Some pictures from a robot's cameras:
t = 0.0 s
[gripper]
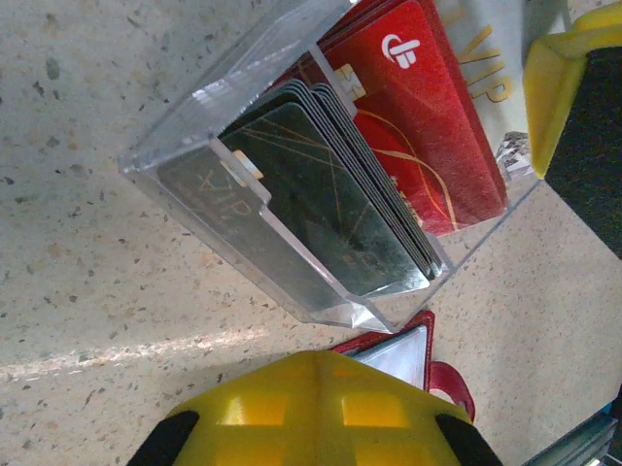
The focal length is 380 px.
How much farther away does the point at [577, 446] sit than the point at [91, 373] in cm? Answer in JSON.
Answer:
{"estimate_cm": 38.9}
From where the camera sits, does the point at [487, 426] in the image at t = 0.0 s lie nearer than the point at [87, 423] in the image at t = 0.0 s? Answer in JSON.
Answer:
{"estimate": false}
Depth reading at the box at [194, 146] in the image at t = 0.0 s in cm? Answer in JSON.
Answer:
{"estimate_cm": 9.5}
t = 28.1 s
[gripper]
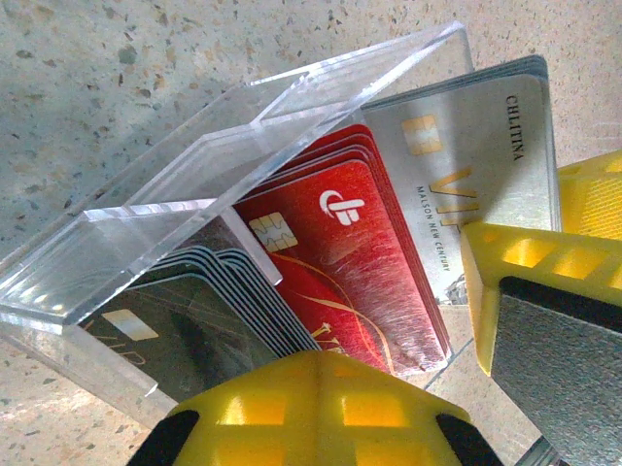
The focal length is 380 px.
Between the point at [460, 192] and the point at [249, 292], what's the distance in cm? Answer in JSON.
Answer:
{"estimate_cm": 6.7}
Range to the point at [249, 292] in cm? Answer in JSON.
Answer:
{"estimate_cm": 7.4}
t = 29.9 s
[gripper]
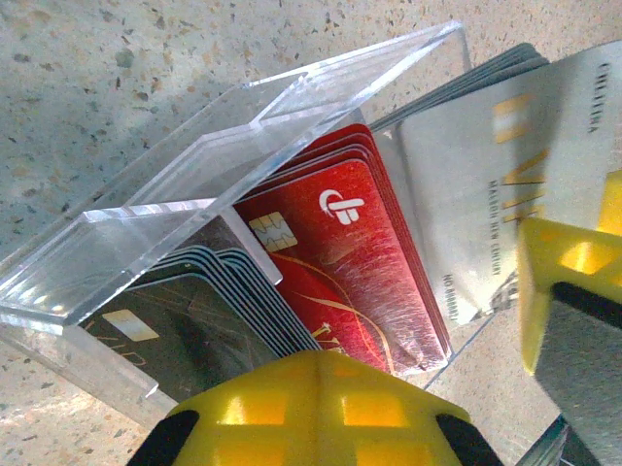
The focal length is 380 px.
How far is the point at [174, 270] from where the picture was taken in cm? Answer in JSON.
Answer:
{"estimate_cm": 7.6}
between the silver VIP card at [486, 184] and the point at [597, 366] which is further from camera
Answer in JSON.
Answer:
{"estimate": "silver VIP card at [486, 184]"}
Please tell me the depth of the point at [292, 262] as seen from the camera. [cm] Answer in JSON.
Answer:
{"estimate_cm": 9.6}
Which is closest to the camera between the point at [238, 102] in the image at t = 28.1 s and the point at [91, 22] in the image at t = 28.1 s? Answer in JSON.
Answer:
{"estimate": "point at [91, 22] in the image at t = 28.1 s"}
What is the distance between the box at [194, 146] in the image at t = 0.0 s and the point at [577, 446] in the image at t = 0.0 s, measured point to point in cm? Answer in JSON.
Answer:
{"estimate_cm": 66.2}
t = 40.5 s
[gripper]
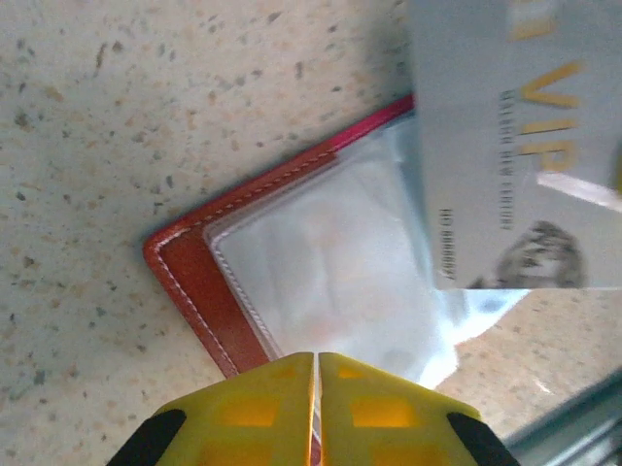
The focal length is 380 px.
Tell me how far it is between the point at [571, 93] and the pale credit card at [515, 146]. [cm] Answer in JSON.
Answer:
{"estimate_cm": 1.6}
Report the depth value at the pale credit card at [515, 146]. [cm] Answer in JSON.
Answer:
{"estimate_cm": 9.8}
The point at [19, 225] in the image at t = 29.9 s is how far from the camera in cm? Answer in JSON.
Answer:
{"estimate_cm": 9.2}
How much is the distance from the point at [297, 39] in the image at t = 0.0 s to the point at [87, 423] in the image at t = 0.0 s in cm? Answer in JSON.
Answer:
{"estimate_cm": 14.4}
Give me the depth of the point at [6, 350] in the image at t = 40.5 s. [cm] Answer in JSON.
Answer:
{"estimate_cm": 8.8}
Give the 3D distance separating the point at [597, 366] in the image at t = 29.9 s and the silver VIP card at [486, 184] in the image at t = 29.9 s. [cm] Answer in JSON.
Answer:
{"estimate_cm": 4.9}
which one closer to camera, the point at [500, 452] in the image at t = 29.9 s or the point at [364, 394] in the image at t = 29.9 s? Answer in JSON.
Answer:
{"estimate": "point at [364, 394] in the image at t = 29.9 s"}
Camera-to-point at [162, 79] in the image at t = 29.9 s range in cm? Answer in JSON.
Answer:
{"estimate_cm": 10.6}
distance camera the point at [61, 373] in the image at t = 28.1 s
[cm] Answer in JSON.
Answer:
{"estimate_cm": 10.5}
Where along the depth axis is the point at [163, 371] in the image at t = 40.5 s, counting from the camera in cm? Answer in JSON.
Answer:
{"estimate_cm": 10.7}
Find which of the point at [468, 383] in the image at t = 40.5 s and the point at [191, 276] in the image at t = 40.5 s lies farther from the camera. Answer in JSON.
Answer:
{"estimate": "point at [468, 383] in the image at t = 40.5 s"}
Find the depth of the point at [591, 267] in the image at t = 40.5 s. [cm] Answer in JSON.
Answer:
{"estimate_cm": 10.5}
